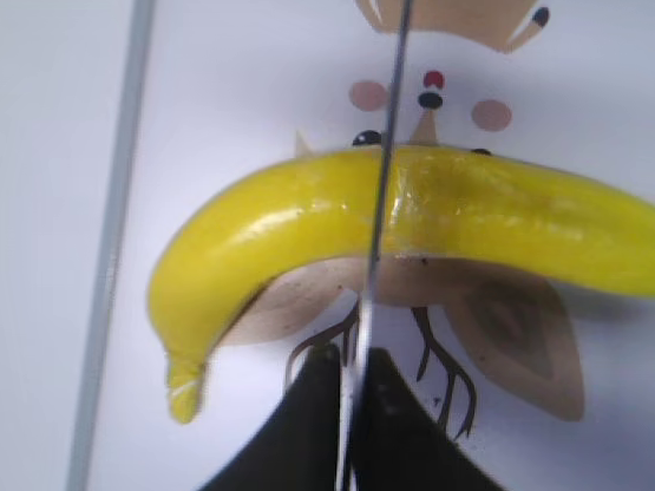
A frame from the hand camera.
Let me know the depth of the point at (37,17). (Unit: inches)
about 9 inches
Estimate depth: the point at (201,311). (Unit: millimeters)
about 190 millimeters
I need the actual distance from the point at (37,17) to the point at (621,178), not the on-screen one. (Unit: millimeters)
about 224 millimeters
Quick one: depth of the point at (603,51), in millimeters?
about 201 millimeters
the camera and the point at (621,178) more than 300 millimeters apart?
no
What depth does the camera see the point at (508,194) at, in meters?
about 0.18 meters
